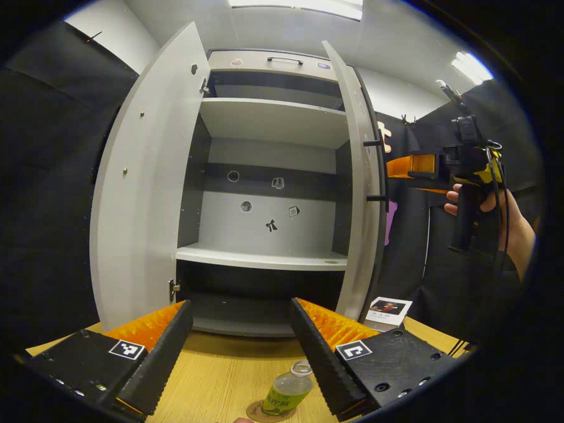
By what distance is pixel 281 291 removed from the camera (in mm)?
670

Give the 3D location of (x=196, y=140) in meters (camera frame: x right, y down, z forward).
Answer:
(-0.223, -0.220, 0.484)

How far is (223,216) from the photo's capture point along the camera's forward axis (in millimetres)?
659

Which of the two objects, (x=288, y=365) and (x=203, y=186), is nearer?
(x=288, y=365)

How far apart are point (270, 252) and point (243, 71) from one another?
26.79 inches

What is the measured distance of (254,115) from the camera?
1.667 feet

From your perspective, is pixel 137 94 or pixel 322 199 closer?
pixel 137 94

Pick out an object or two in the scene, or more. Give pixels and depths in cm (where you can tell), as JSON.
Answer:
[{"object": "bottle", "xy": [288, 391]}, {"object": "wooden tabletop", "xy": [225, 374]}, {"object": "round coaster", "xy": [258, 415]}, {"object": "small printed card", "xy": [388, 311]}, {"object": "grey cabinet", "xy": [269, 173], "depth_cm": 68.7}]

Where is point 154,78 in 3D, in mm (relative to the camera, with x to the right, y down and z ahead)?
(-167, -219, 183)

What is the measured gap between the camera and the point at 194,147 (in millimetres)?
468

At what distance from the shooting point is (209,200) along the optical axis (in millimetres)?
651

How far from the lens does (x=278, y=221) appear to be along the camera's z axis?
69.3 centimetres

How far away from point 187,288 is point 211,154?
50.5 centimetres

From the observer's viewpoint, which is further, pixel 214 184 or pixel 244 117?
pixel 214 184

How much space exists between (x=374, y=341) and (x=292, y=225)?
631 mm

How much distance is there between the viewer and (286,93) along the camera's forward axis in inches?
23.13

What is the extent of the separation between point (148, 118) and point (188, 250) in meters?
0.353

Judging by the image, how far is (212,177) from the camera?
0.654 m
